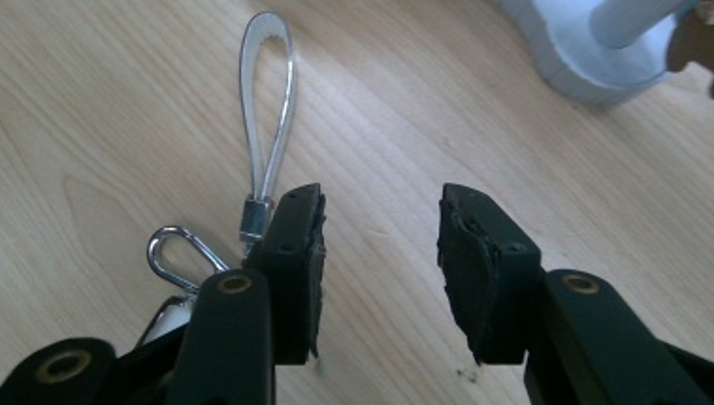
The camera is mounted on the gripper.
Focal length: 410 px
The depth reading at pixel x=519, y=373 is 16.1 centimetres.
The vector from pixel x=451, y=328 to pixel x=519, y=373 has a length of 3.1 centimetres.
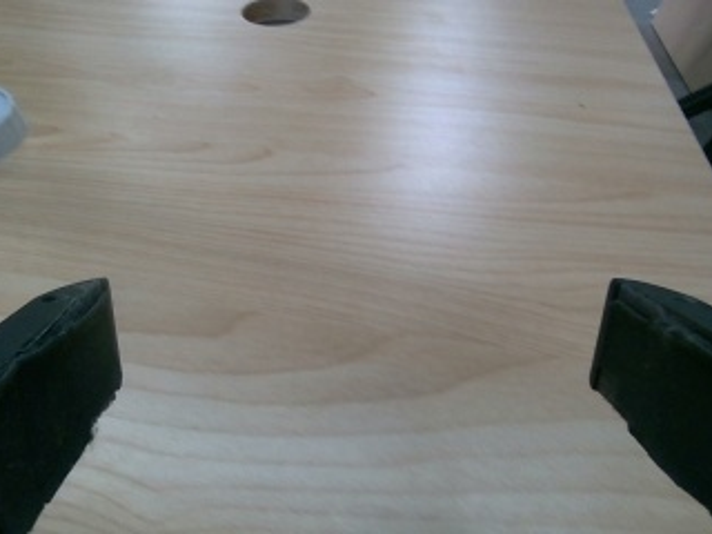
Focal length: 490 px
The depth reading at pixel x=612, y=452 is 15.5 centimetres.
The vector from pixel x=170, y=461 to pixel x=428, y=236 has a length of 13.1 centimetres.
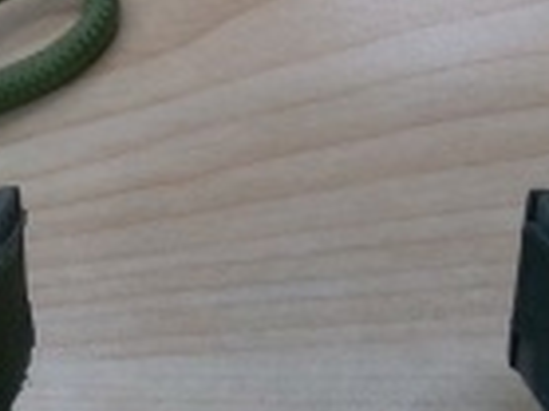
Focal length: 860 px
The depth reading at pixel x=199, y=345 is 13.2 centimetres.
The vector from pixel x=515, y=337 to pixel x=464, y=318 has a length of 1.2 centimetres.
